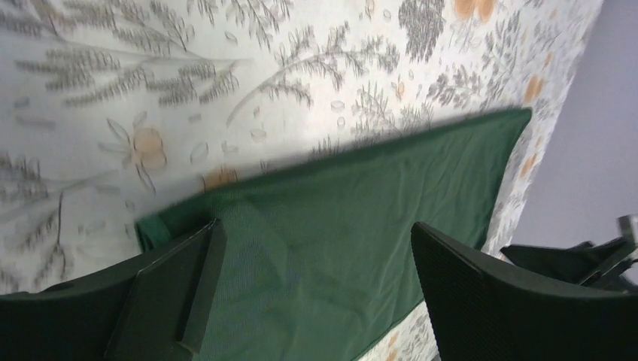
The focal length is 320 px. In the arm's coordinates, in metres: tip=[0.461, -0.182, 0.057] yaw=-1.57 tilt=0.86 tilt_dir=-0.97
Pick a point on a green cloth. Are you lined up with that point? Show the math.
Green cloth: pixel (320, 287)
Going straight down, the gripper lands at: (268, 197)
Offset right in the picture ≈ 0.042 m
Offset up in the picture ≈ -0.091 m
Picture right, in the arm's axes = (cos(yaw), sin(yaw)) = (cos(-1.57), sin(-1.57)) = (0.001, -1.000)
Picture up, in the arm's axes = (-sin(yaw), cos(yaw)) = (1.000, 0.001)
Move = offset right × picture right + offset up × picture up = 0.042 × (0.001, -1.000) + (-0.091) × (1.000, 0.001) = (-0.091, -0.042) m
Goal = tip + move = (0.461, -0.182) + (-0.091, -0.042) = (0.370, -0.224) m
Distance to move = √((-0.091)² + (-0.042)²) = 0.100 m
Lined up (within 0.02 m)? 0.100 ≥ 0.02, so no
